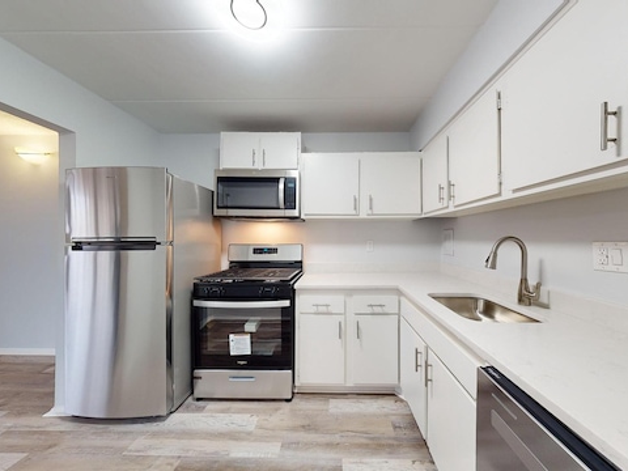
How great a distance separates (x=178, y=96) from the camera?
2.37 metres

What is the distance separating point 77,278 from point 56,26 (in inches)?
56.9

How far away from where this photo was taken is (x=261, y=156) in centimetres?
269

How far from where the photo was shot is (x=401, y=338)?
2153mm

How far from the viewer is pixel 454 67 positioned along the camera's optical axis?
1.83 metres

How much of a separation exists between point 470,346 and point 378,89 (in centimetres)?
185

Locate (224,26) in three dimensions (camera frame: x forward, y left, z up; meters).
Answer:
(1.59, 0.46, 1.09)

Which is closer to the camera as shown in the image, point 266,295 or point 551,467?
point 551,467

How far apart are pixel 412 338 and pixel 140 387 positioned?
181cm

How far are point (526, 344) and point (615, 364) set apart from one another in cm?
21

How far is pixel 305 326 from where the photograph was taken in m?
2.29

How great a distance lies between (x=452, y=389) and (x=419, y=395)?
0.56 meters

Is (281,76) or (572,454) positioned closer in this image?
(572,454)

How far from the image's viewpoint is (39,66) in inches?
79.0

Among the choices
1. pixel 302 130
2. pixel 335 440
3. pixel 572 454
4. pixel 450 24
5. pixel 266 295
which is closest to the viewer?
pixel 572 454

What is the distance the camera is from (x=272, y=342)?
7.52ft

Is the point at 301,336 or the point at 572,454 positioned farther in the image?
the point at 301,336

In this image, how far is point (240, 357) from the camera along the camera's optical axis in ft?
7.45

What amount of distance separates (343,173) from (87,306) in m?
2.10

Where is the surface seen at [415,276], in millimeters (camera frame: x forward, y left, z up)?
(2598, -913, -368)

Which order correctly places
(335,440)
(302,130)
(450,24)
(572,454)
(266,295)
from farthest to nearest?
(302,130), (266,295), (335,440), (450,24), (572,454)

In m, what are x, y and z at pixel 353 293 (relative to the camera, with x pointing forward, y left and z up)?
(2.28, -0.32, -0.45)

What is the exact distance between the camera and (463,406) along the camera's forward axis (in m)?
1.08
